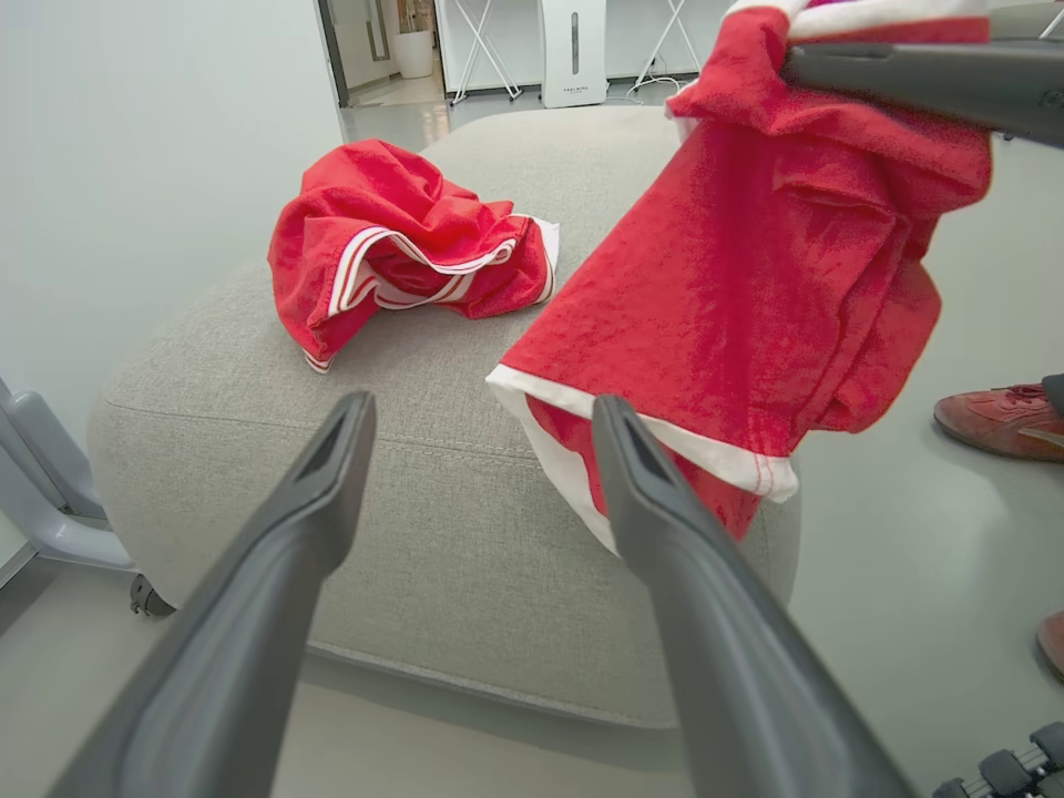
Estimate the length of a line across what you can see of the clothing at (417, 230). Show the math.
Physical size ≈ 18.9 cm
Edge pixels: (273, 277), (510, 201)
Apparent size = √((510 − 273)² + (277 − 201)²) = 249 px
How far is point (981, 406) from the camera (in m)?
0.69
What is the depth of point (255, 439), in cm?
37.2
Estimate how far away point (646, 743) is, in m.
0.47
